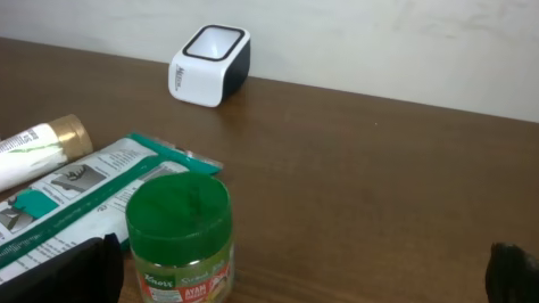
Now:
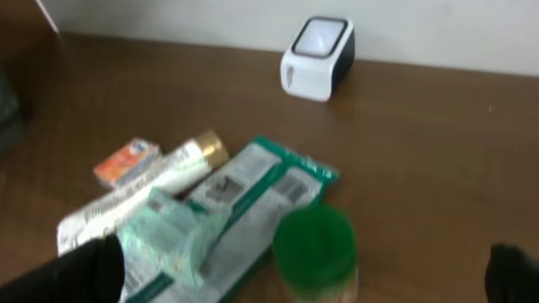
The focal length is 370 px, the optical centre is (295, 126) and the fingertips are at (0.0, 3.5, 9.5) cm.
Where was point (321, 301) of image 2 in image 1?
[183, 284]
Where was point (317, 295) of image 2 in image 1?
[179, 275]
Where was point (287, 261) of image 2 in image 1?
[143, 225]
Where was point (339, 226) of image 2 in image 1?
[213, 188]
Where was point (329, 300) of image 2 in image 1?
[194, 283]
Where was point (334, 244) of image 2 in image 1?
[205, 207]
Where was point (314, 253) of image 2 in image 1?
[179, 216]
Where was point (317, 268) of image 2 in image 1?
[180, 230]
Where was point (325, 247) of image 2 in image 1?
[193, 213]
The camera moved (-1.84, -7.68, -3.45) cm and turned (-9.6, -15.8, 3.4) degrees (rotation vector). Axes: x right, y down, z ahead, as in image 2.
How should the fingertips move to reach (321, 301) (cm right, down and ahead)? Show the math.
In image 1: (183, 284)
Lens distortion: small
With the camera's turn undone = (183, 284) rotated by (9.6, 15.8, -3.4) degrees = (298, 213)
Disparity in y = 213 - 301 = -88 px
Pixels from centre = 213 - 126 = 87 px
Depth = (focal length * move down - pixels from centre * move ahead) / disparity = (370 * (-7.68) - 87 * (-3.45)) / (-88) = (-2841.6 - (-300.15)) / (-88) = -2541.45 / (-88) = 28.9 cm
Right of the camera = (x - centre x) * depth / focal length = (321 - 295) * 28.9 / 370 = 2.0 cm
Down from the camera = (y - centre y) * depth / focal length = (301 - 126) * 28.9 / 370 = 13.7 cm
From the fingertips = (right, down, depth) - fingertips = (2.0, 13.7, 28.9) - (0.0, 3.5, 9.5) = (2.0, 10.2, 19.4) cm
Would the fingertips close on that exact spot? no
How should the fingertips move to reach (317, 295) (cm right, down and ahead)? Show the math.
In image 1: (179, 275)
Lens distortion: small
With the camera's turn undone = (179, 275) rotated by (9.6, 15.8, -3.4) degrees = (294, 205)
Disparity in y = 205 - 295 = -90 px
Pixels from centre = 205 - 126 = 79 px
Depth = (focal length * move down - pixels from centre * move ahead) / disparity = (370 * (-7.68) - 79 * (-3.45)) / (-90) = (-2841.6 - (-272.55)) / (-90) = -2569.05 / (-90) = 28.5 cm
Right of the camera = (x - centre x) * depth / focal length = (317 - 295) * 28.5 / 370 = 1.7 cm
Down from the camera = (y - centre y) * depth / focal length = (295 - 126) * 28.5 / 370 = 13.0 cm
From the fingertips = (right, down, depth) - fingertips = (1.7, 13.0, 28.5) - (0.0, 3.5, 9.5) = (1.7, 9.5, 19.0) cm
Would the fingertips close on that exact spot? no
